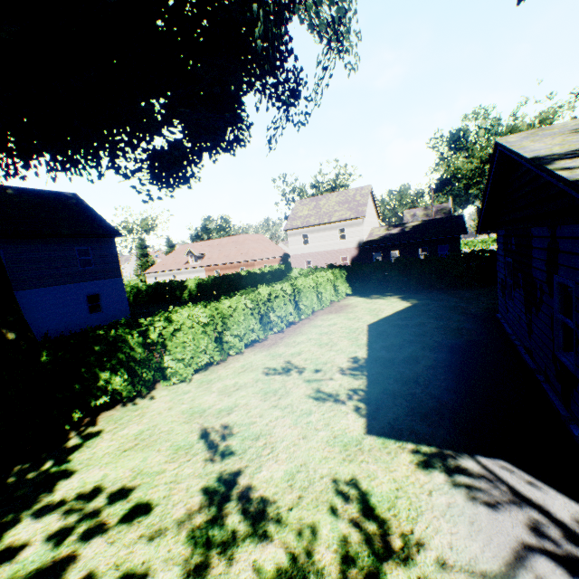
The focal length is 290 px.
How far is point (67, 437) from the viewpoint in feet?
23.0

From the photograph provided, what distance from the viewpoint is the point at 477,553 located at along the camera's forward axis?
11.1 ft

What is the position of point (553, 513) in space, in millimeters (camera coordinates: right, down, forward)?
(3393, 2881, 3725)

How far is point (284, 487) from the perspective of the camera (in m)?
4.68

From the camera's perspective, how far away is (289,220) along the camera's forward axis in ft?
133

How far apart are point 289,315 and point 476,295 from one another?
11.1 m

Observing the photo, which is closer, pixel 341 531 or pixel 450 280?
pixel 341 531

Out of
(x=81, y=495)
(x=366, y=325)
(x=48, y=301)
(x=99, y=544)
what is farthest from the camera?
(x=48, y=301)

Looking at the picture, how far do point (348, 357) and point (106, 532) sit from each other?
7.35 m

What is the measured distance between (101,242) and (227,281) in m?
11.3

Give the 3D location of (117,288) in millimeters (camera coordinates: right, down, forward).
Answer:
(-14018, -110, 23547)

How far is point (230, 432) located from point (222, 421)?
0.59 metres

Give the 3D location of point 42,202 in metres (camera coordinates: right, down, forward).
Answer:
(-18.98, -6.70, 22.20)

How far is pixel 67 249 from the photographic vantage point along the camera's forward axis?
2058 cm

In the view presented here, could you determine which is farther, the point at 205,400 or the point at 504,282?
the point at 504,282

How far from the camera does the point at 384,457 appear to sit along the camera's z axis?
506 cm

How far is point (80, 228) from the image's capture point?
858 inches

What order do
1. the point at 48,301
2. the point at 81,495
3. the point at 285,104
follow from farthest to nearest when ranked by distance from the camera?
the point at 48,301 → the point at 285,104 → the point at 81,495

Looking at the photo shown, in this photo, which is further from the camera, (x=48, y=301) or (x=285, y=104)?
(x=48, y=301)

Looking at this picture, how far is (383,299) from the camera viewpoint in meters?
18.8

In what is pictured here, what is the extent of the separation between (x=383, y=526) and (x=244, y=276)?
2556 centimetres

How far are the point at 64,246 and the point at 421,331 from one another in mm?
23412

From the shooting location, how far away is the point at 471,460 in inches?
187
